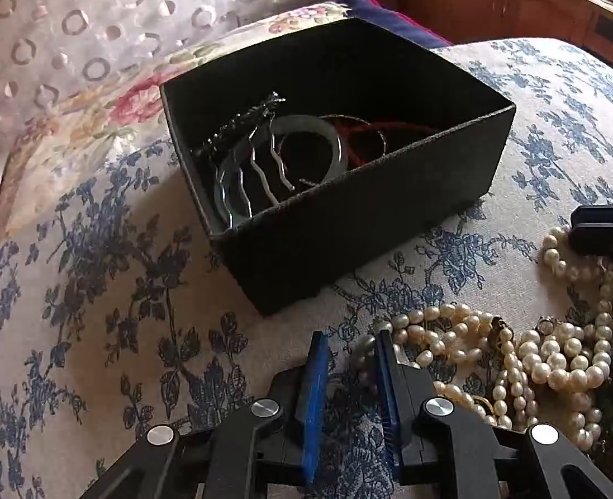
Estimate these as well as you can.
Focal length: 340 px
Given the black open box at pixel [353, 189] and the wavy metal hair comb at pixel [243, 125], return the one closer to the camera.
The black open box.
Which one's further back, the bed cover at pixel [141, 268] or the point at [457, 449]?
The bed cover at pixel [141, 268].
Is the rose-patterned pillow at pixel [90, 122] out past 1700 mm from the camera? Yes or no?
No.
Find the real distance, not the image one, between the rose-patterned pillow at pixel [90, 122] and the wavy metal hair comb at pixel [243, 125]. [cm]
102.6 cm.
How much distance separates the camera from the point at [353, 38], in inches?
7.2 in.
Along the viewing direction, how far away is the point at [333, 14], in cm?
106.1 cm.
